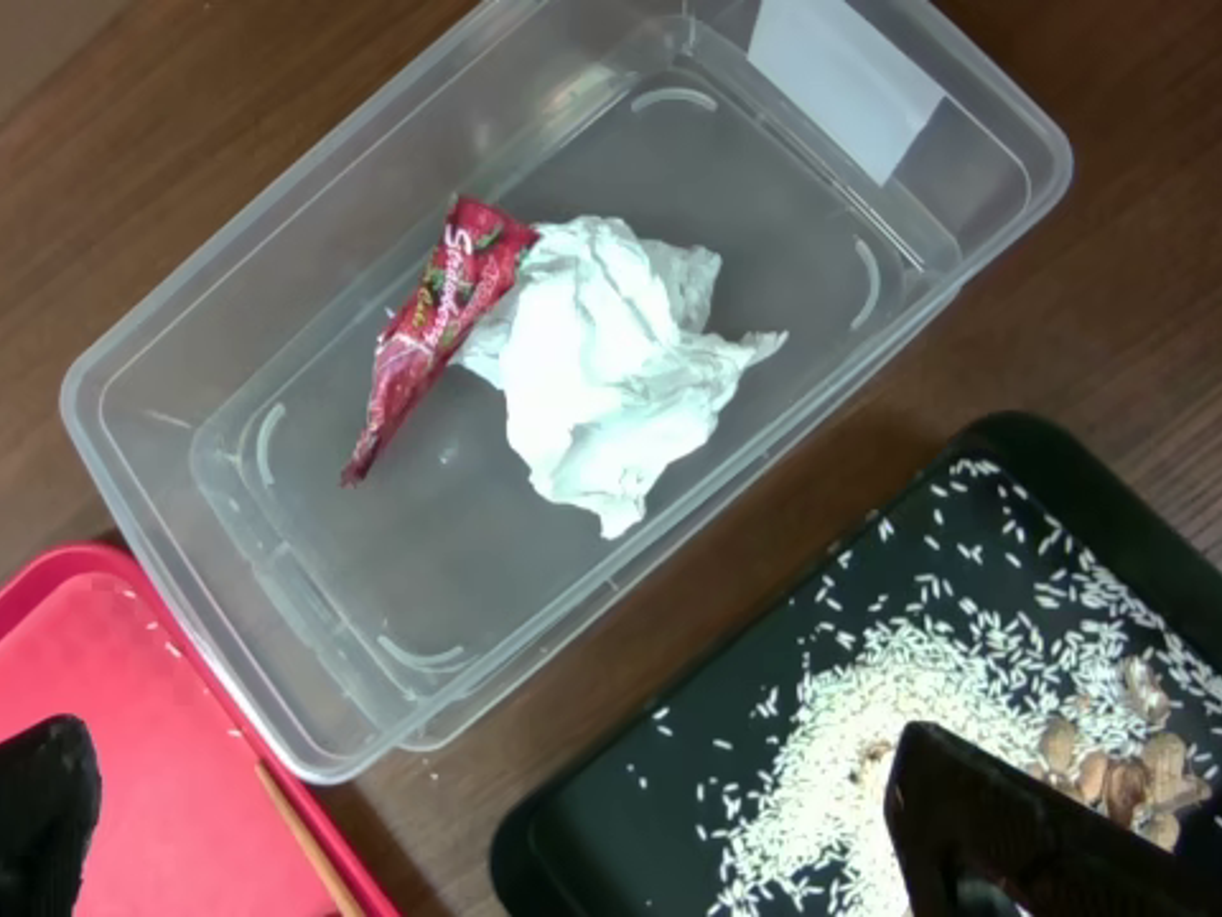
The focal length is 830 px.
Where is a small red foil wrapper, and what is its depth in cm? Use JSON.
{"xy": [467, 278], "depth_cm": 35.6}
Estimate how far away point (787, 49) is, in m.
0.332
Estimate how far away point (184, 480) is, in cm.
37.1
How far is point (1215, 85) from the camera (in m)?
0.348
